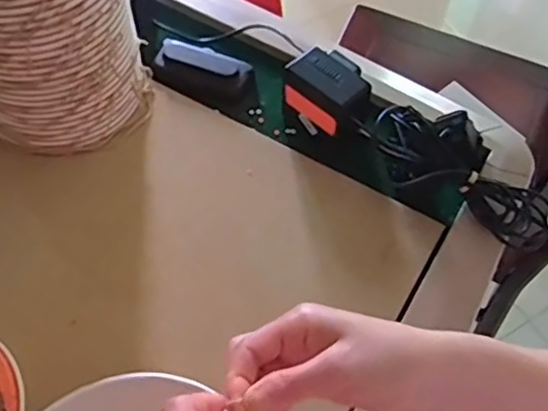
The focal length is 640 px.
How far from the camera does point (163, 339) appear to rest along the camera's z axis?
0.55 metres

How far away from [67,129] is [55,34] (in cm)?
11.4

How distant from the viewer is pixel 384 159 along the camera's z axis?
24.38 inches

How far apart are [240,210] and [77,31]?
0.693ft

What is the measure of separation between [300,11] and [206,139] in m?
1.27

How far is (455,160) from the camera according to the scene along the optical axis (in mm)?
583

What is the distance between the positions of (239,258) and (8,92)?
250 mm

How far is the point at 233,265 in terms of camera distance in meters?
0.59

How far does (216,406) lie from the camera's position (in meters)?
0.34

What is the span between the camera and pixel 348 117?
1.956 ft

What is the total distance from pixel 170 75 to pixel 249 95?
0.276 feet

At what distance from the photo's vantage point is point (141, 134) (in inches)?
25.41

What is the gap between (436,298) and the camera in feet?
1.92

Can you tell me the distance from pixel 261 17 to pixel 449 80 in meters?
0.54

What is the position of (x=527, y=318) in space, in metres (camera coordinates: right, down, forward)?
(0.541, 0.241, 1.350)

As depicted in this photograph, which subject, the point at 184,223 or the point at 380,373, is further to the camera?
the point at 184,223

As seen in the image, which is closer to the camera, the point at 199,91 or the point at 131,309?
the point at 131,309

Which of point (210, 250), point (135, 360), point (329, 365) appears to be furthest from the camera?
point (210, 250)

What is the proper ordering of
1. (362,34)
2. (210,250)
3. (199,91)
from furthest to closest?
(362,34)
(199,91)
(210,250)

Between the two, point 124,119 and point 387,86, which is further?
point 387,86

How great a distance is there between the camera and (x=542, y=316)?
133.3 centimetres

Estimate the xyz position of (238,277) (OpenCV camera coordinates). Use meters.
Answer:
(-0.033, 0.066, 0.586)

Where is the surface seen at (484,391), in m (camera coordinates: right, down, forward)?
(0.124, 0.110, 0.371)
